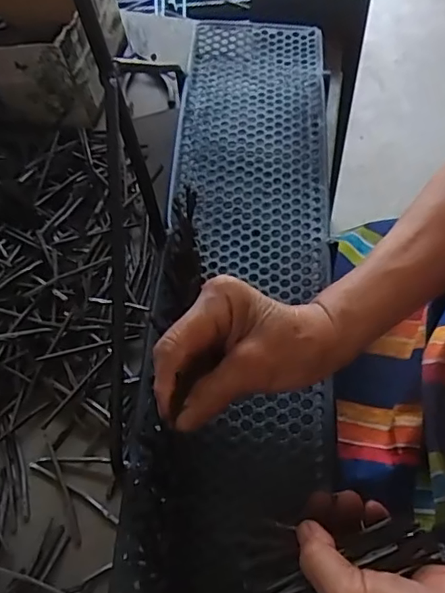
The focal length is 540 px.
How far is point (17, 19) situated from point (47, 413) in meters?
0.59

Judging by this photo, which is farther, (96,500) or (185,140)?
(185,140)

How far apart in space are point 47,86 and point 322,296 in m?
0.47

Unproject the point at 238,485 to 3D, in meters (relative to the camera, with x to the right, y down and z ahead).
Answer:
(0.011, 0.133, 0.368)

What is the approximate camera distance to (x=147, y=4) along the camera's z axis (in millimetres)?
1607

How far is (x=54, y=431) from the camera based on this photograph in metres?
0.47

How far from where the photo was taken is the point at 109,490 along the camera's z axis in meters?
0.44

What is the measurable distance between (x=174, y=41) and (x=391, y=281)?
0.59 metres

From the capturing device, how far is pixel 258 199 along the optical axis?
0.51 meters

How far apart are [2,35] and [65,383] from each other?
555 millimetres

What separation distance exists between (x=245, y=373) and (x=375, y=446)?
8.82 inches

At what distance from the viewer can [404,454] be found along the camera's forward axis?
0.44 meters

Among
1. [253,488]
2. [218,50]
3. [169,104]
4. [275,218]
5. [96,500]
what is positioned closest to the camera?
[253,488]

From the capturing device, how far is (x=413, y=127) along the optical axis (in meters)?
1.50

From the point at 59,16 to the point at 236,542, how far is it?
29.33 inches

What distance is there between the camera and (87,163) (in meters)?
0.62

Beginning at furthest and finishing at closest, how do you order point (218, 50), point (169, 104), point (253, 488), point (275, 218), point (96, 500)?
point (169, 104), point (218, 50), point (275, 218), point (96, 500), point (253, 488)

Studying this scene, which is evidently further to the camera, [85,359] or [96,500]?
[85,359]

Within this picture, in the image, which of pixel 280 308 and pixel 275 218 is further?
pixel 275 218

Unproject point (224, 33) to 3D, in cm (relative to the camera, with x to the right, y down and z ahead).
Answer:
(0.2, -29.3, 64.1)

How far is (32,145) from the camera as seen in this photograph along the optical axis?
2.109 feet

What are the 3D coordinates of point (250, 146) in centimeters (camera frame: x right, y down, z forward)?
(2.7, -14.2, 53.7)

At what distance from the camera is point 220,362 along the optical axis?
12.27 inches
